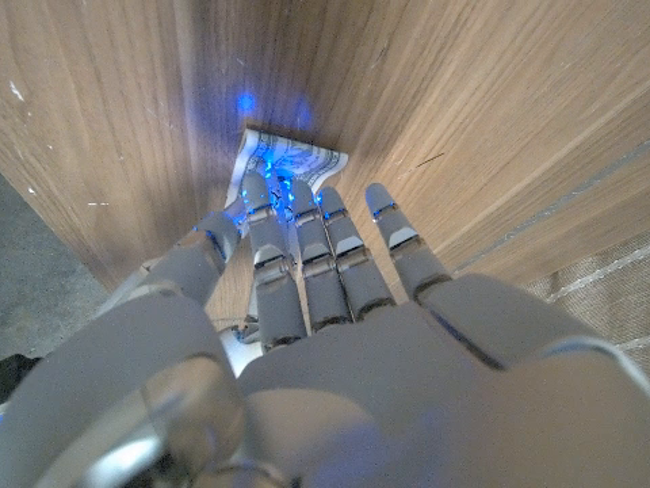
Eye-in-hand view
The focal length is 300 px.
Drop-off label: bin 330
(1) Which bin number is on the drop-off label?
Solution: The drop-off label says bin 330.
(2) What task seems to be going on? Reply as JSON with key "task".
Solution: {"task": "grasping a piece of paper money"}
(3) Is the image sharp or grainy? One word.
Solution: Grainy
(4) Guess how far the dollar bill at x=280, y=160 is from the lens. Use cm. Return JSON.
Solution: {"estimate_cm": 19.3}
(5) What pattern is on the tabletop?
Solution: Wood grain
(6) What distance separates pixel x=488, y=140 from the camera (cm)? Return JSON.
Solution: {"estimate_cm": 22.7}
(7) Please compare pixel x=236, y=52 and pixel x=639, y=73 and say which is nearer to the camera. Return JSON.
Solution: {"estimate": "pixel x=236, y=52"}
